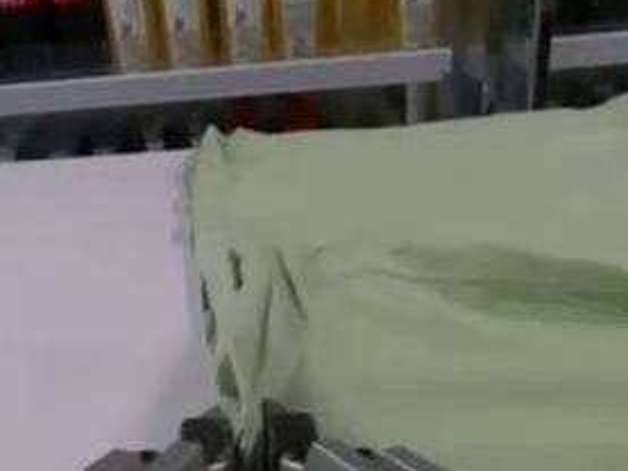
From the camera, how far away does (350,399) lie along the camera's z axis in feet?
0.862

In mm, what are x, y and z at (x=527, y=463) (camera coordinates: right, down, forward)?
(67, 73, 251)

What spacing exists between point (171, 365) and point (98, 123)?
1019 millimetres

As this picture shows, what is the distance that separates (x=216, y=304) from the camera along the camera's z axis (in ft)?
0.941

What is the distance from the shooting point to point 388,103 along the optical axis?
3.974ft

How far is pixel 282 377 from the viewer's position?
27.1cm

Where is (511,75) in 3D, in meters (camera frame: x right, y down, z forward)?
(0.221, -0.182, 0.902)

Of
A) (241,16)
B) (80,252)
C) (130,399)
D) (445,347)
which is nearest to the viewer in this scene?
(130,399)

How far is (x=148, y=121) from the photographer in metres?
1.212

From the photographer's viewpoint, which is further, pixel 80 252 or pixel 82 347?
pixel 80 252

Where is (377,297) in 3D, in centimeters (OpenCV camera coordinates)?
(2.3, 2.4, 29.5)

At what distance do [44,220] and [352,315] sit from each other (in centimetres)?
17.7

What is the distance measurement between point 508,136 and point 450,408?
226 millimetres

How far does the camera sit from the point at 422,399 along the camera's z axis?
0.264 metres

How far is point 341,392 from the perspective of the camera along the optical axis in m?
0.266

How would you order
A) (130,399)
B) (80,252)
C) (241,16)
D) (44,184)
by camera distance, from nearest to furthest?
(130,399) → (80,252) → (44,184) → (241,16)

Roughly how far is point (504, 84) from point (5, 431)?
78.3 cm

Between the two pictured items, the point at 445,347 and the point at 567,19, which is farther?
the point at 567,19

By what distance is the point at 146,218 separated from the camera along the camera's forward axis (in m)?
0.371

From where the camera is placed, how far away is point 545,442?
0.841ft

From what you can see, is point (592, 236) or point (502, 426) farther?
point (592, 236)

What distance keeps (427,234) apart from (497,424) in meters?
0.115

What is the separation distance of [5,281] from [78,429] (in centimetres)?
11.1
